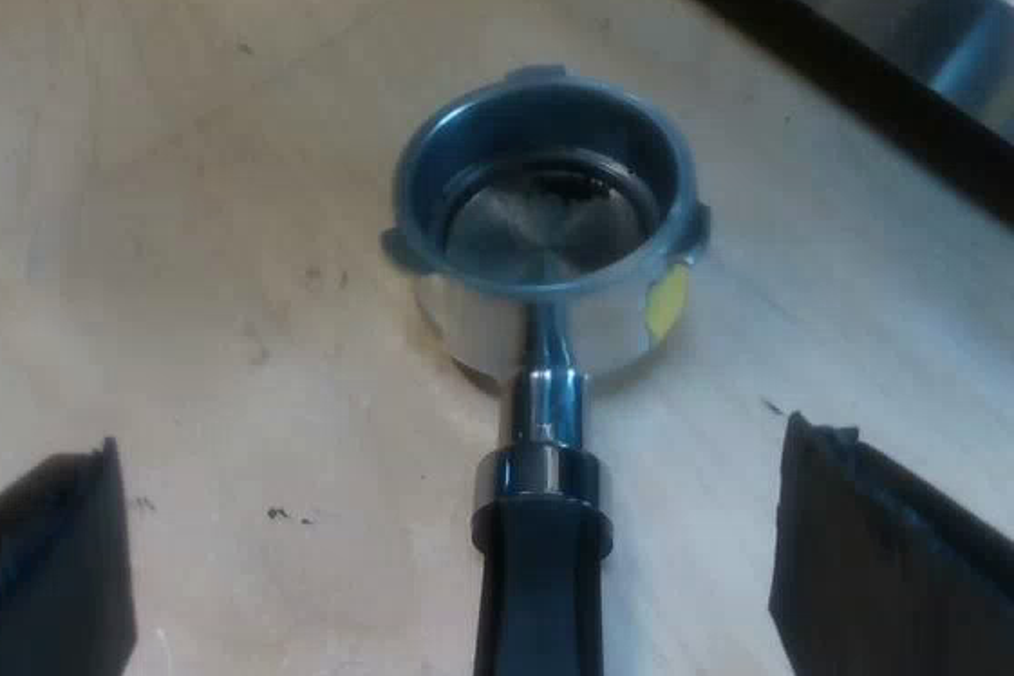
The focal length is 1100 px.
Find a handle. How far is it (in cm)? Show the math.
Pixel: (541, 544)
Endpoints: (481, 603), (599, 606)
Size in the image = √((599 - 481)² + (606 - 603)²) = 118 px
Real size ≈ 1.9 cm
Depth = focal length × real size / size in the image = 1100 × 1.9 / 118 = 17.7 cm
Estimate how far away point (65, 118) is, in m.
0.277
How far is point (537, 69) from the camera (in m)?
0.288
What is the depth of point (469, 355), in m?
0.221
